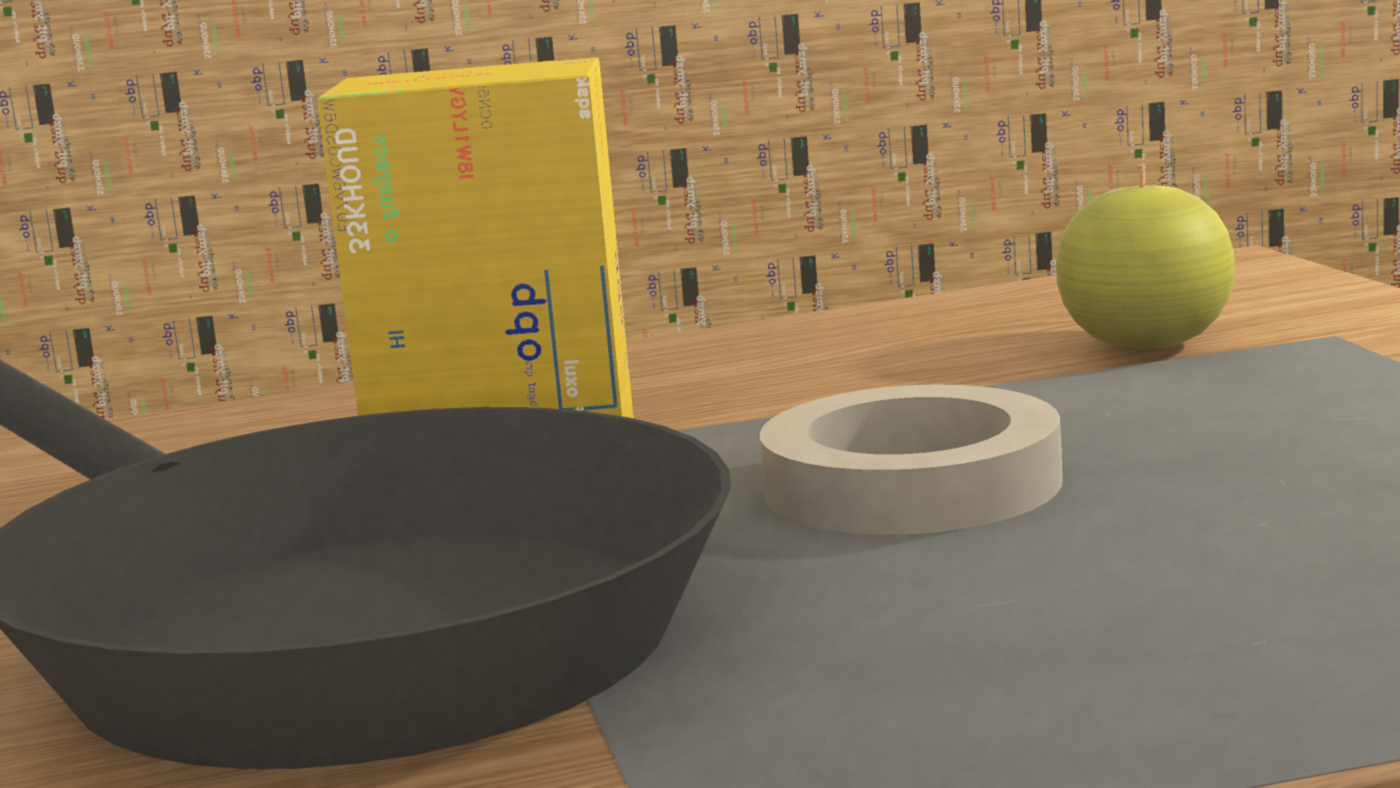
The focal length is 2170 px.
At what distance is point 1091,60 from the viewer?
154.30 inches

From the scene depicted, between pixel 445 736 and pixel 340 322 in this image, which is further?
pixel 340 322

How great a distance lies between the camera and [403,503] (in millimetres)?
797

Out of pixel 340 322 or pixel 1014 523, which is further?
pixel 340 322

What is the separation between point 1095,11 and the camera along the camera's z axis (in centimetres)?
389.7

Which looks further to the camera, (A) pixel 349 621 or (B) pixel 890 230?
(B) pixel 890 230

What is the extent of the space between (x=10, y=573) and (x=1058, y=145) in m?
3.416

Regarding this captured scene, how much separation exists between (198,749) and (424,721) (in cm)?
6.6

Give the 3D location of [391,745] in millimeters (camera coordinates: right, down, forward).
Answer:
(-87, 99, 610)

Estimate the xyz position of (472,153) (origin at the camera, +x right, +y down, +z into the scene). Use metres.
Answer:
(-0.084, -0.089, 0.805)

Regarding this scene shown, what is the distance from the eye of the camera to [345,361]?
155.23 inches

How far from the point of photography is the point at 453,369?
0.827m

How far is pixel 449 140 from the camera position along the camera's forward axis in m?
0.804

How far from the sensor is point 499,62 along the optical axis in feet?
12.571

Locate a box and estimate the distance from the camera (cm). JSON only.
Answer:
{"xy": [477, 238], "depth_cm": 81.3}

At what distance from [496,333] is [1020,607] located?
9.54 inches

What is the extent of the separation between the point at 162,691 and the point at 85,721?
0.201 ft

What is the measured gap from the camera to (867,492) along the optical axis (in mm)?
762
